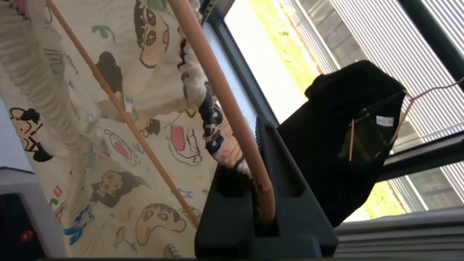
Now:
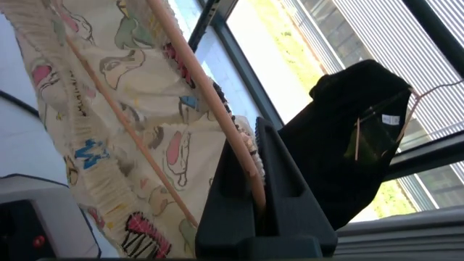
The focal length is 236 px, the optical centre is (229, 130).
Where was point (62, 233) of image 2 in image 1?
[51, 228]
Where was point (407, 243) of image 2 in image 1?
[396, 243]
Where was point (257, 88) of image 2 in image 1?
[253, 87]
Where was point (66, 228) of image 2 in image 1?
[55, 223]
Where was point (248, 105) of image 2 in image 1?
[245, 105]
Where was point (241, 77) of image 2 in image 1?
[237, 75]
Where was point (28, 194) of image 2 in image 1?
[17, 188]
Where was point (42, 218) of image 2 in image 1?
[31, 213]
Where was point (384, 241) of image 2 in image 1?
[375, 242]
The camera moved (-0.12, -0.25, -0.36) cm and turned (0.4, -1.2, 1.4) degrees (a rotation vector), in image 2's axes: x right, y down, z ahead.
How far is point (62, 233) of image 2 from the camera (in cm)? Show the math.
Same point in image 1: (51, 228)
Lens distortion: small
Without the rotation = (51, 228) rotated by (-0.4, 1.2, -1.4) degrees = (61, 233)
Disparity in x = 61 - 62 = -1 px, too small to triangulate
Depth by eye ≈ 69.6 cm
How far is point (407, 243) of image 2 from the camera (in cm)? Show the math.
Same point in image 1: (396, 243)
Lens distortion: small
Without the rotation = (396, 243) rotated by (-0.4, 1.2, -1.4) degrees = (407, 243)
Disparity in x = 407 - 407 = 0 px, too small to triangulate
Depth by eye ≈ 67.5 cm
